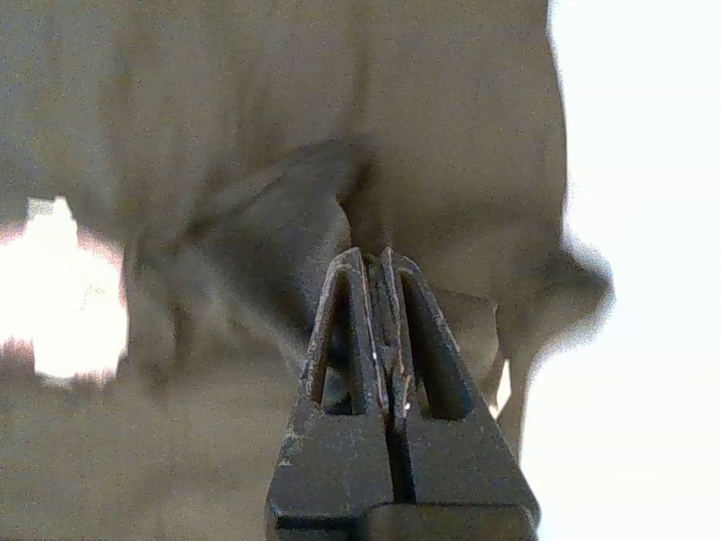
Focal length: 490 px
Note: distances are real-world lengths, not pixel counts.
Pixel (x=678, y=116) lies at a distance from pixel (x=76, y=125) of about 28.0 centimeters.
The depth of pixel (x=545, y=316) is 22.5 centimeters.
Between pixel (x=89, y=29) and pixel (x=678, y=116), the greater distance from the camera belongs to pixel (x=678, y=116).
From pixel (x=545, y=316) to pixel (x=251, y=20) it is 18.7 centimeters.
